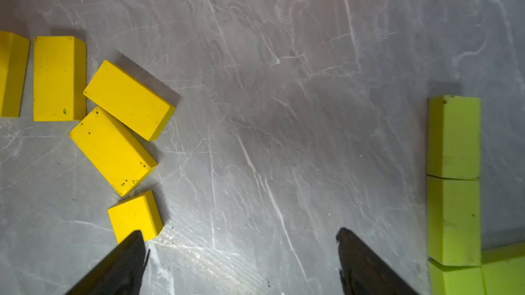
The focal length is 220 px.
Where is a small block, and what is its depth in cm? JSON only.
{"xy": [109, 145], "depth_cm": 16.3}
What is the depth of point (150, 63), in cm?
18.2
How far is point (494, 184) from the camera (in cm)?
18.4
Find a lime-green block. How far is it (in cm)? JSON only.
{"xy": [454, 112], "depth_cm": 17.1}
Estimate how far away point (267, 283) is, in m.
0.178
